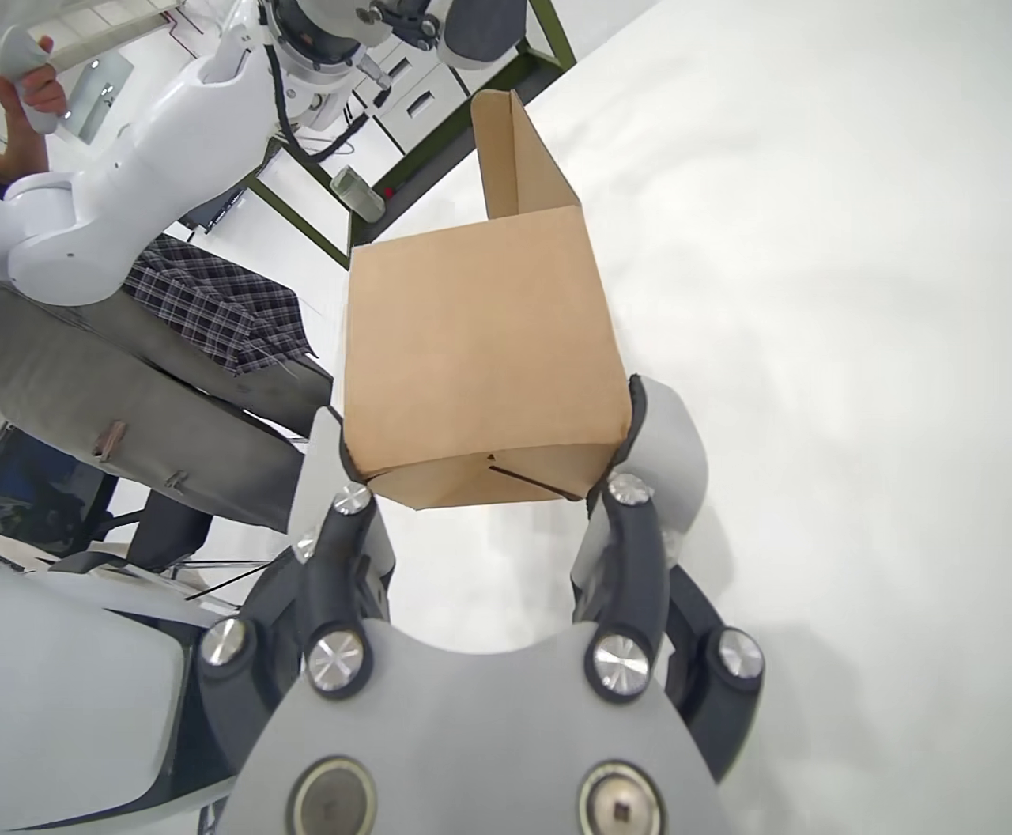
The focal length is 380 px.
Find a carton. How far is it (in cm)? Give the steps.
Position in the image: (478, 357)
Edge pixels: (347, 307), (602, 291)
Size in pixels = √((602 - 347)² + (307 - 291)²) = 256 px
True size ≈ 7.1 cm
Distance = focal length × true size / size in pixels = 380 × 7.1 / 256 = 10.5 cm
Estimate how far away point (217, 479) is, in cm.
65.6
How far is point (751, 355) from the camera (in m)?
0.173
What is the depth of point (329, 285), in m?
2.577
